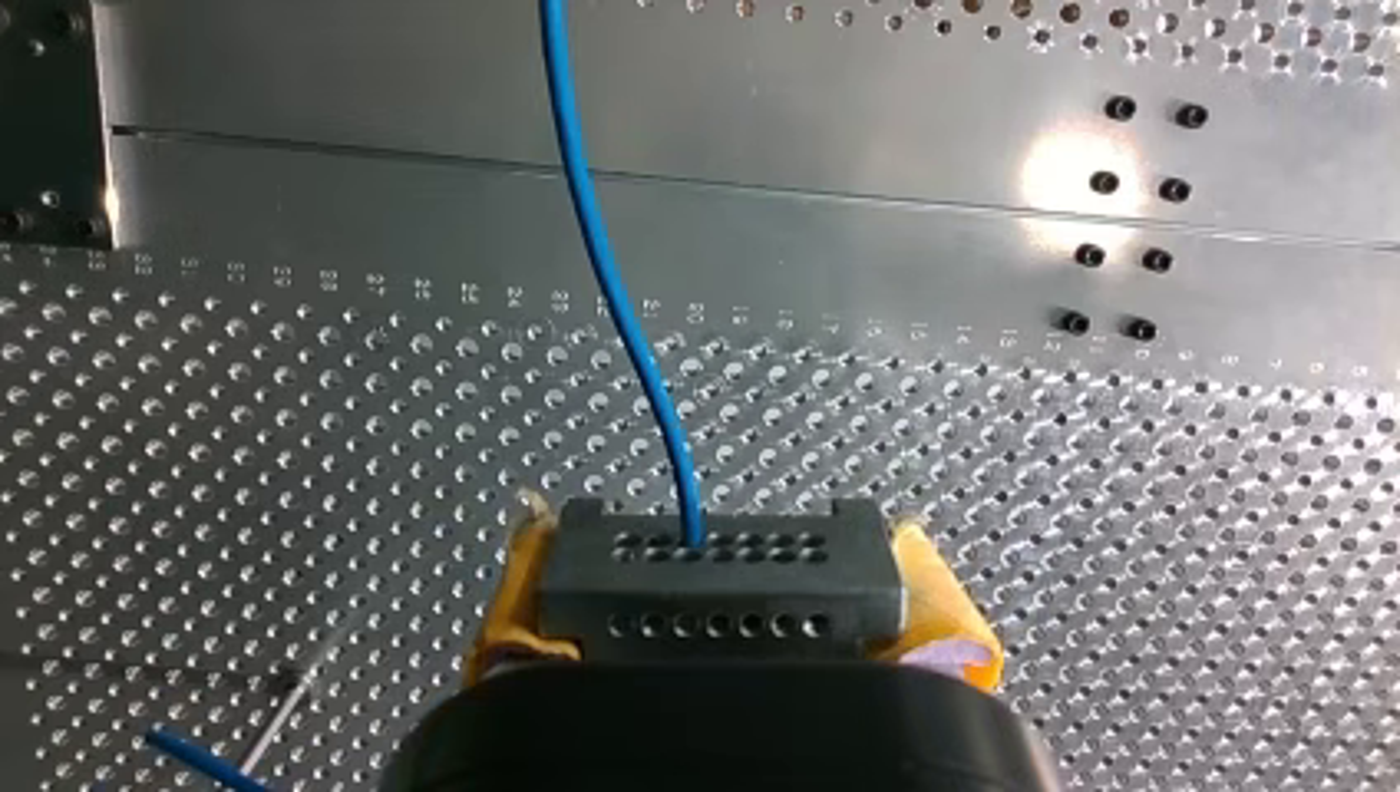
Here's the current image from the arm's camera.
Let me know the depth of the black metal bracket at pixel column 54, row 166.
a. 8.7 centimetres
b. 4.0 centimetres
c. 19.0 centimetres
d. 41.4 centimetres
d. 41.4 centimetres
